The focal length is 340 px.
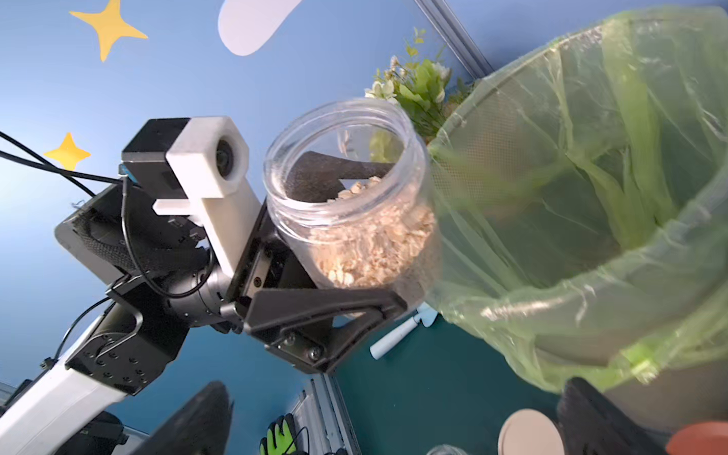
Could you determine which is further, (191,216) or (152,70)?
(152,70)

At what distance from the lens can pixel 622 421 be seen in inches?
2.93

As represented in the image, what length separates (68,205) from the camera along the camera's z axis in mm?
608

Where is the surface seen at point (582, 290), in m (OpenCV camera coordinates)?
(0.109, 0.029, 0.164)

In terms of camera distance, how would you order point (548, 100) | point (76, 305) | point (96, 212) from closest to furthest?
point (96, 212) → point (548, 100) → point (76, 305)

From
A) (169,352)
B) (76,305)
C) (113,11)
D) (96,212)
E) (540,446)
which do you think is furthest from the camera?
(76,305)

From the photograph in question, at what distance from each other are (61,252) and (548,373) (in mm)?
755

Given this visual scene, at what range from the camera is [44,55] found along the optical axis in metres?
0.544

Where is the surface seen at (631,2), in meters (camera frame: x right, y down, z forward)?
(0.365, -0.285, 0.426)

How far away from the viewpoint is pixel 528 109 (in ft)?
1.140

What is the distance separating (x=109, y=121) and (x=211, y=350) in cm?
44.4

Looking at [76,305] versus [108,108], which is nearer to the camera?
[108,108]

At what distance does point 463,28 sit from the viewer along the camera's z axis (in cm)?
69.8

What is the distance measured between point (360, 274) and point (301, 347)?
0.058 meters

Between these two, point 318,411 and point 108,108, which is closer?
point 108,108

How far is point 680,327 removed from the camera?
0.180m

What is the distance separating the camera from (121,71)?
576 mm

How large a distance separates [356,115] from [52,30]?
62.8 cm

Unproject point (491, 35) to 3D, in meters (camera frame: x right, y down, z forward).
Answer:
(0.261, -0.365, 0.661)

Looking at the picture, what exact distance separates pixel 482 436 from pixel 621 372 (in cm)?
30.5

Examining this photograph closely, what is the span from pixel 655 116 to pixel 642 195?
0.085 meters

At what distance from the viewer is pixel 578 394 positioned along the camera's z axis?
0.087 meters

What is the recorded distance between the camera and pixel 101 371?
0.891 ft
